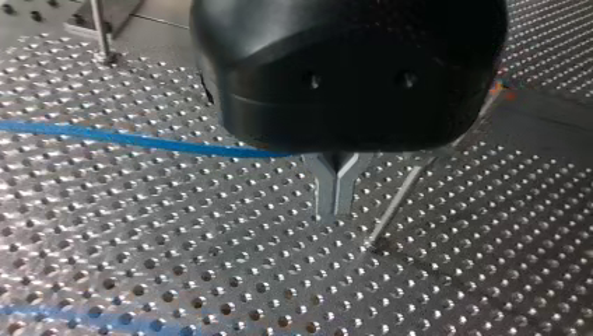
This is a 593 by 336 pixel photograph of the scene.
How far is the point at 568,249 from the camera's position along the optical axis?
0.38 meters

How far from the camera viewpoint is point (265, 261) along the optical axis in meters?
0.32

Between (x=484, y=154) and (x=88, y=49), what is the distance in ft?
1.35

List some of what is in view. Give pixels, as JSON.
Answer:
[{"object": "blue cable", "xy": [140, 139]}]

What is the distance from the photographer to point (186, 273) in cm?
29.9

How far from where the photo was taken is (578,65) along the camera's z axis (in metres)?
0.59

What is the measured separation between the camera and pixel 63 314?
26.9 cm

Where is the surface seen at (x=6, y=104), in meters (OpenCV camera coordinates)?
(-0.253, -0.066, 0.364)

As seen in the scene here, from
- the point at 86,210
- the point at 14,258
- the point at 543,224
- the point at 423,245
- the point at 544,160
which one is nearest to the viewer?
the point at 14,258

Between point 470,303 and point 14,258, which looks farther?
point 470,303

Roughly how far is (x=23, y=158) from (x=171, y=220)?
0.12m

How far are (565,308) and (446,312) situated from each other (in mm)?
107

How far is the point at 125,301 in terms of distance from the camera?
0.920ft

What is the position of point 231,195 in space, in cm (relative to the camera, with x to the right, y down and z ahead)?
(-5.7, 1.2, 34.6)

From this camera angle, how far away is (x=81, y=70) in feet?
1.33

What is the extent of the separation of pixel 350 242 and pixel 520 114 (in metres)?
0.29

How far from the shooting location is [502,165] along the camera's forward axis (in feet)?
1.42

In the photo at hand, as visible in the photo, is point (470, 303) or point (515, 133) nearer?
point (470, 303)
